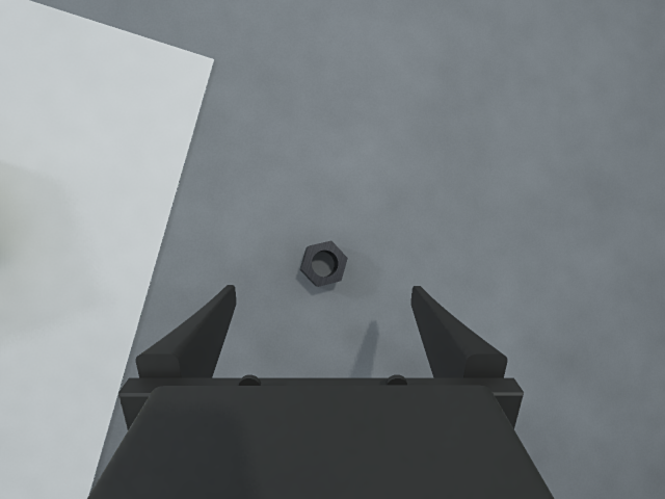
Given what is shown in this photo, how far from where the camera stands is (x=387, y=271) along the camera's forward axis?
18.3cm

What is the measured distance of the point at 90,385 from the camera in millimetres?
155

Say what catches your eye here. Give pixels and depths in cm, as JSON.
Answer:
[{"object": "nut", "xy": [337, 261], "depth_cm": 17.1}]

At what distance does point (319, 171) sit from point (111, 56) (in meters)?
0.11

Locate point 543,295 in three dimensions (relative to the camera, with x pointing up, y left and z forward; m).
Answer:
(-0.025, -0.115, 0.198)

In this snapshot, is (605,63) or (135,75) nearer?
(135,75)

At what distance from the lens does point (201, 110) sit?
0.17 metres

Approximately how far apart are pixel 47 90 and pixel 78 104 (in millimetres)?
14

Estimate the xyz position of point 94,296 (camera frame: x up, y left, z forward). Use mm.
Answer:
(-20, 103, 158)

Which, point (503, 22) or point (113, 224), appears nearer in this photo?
point (113, 224)

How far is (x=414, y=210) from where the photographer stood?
0.619 feet

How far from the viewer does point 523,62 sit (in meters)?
0.21

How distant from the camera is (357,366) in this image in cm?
17.7

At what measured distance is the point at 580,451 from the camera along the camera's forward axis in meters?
0.20

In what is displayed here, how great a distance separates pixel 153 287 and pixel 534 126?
0.22 metres

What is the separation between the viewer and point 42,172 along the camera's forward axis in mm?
158

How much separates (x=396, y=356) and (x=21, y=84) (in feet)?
0.69
